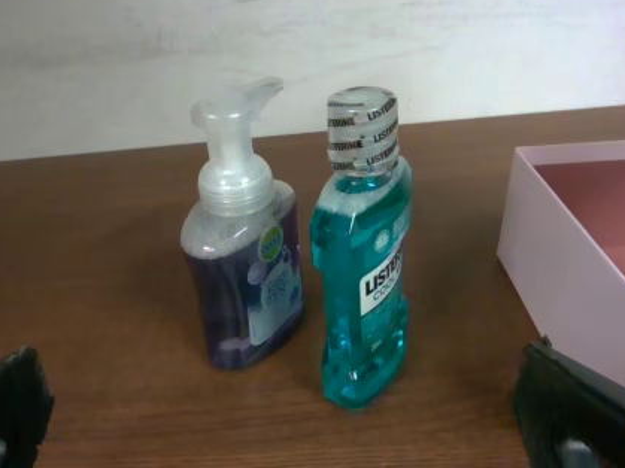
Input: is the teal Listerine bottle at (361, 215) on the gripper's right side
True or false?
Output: True.
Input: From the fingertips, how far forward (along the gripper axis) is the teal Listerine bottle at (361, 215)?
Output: 0.116 metres.
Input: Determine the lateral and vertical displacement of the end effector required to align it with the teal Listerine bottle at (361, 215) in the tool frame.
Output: Right: 0.034 metres, down: 0.026 metres.
